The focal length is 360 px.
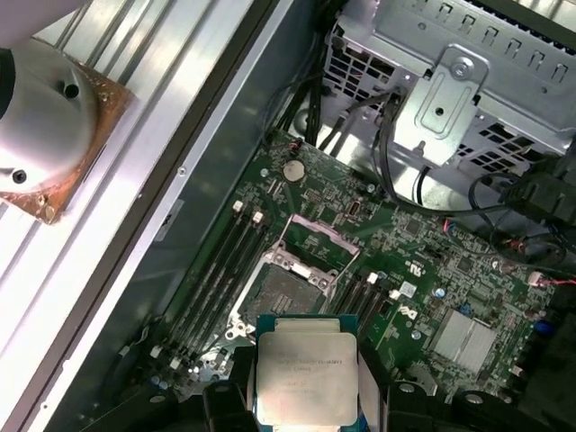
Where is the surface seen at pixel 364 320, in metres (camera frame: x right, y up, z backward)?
(0.070, -0.091, -0.320)

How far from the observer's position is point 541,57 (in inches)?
10.15

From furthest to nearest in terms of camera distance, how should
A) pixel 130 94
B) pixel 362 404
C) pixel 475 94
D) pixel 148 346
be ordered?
pixel 130 94
pixel 148 346
pixel 475 94
pixel 362 404

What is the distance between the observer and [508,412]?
0.322 feet

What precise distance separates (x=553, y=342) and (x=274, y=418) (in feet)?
0.897

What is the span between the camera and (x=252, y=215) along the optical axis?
328mm

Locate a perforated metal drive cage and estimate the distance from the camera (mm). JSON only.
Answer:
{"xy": [450, 100], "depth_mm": 256}

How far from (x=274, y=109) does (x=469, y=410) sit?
0.923 feet

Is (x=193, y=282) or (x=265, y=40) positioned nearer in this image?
(x=265, y=40)

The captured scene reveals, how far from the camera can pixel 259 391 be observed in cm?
14.9

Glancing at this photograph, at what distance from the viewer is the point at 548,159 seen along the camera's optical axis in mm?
268

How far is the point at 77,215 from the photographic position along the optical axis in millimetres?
358

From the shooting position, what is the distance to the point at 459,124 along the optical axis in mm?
255

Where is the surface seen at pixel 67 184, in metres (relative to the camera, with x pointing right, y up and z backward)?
(-0.216, 0.035, -0.349)

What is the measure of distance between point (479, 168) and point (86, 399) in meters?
0.387

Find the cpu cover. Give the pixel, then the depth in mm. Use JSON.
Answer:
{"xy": [315, 224], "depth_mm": 333}

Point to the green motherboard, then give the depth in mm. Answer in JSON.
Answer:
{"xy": [432, 271], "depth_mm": 328}

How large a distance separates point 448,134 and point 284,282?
18.1 cm

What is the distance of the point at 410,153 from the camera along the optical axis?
25.9cm
